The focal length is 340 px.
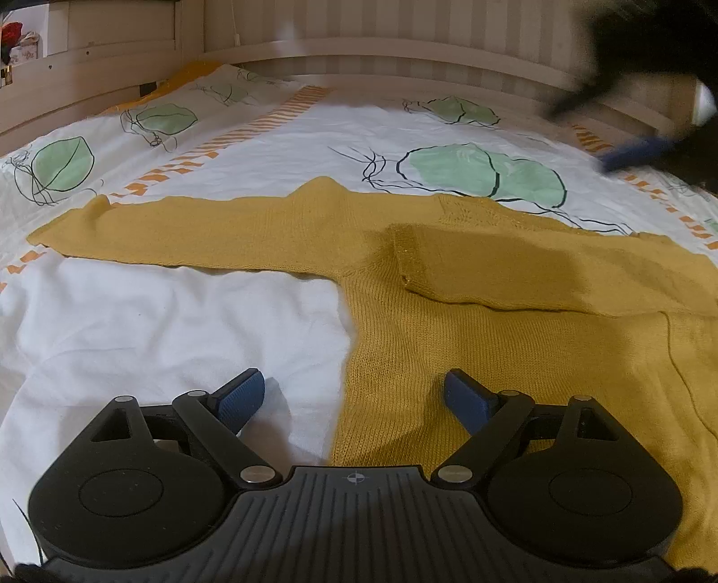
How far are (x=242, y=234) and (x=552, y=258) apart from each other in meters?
0.223

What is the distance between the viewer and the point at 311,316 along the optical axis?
0.165m

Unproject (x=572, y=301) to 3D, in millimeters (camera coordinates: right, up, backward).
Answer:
(130, -2, -168)

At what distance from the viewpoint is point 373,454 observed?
0.107 metres

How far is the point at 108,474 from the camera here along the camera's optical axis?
49mm

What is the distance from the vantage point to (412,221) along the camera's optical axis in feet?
0.827

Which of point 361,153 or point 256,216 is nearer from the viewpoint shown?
point 256,216

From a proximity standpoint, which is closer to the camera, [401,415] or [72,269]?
[401,415]

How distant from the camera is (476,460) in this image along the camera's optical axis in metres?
0.064

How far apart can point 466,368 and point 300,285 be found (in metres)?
0.100

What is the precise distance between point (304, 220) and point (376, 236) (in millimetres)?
56

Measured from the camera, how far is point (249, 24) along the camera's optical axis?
2.888 feet

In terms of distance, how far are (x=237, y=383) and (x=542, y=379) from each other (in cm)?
12.7

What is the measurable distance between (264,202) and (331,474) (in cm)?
25.3

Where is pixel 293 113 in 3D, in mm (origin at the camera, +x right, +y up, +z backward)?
(-140, 430, -682)

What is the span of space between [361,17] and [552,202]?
1.012 metres

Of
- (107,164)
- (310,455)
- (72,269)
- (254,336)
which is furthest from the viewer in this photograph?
(107,164)

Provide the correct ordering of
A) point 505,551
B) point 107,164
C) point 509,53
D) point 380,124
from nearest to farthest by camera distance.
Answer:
1. point 505,551
2. point 107,164
3. point 380,124
4. point 509,53

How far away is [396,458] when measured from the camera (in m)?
0.106

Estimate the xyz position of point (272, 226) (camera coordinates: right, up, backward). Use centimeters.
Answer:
(-6.0, 5.3, -23.5)

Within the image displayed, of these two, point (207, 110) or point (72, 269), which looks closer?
point (72, 269)

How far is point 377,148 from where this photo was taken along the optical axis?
47.2 centimetres

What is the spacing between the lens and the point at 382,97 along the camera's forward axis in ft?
2.713
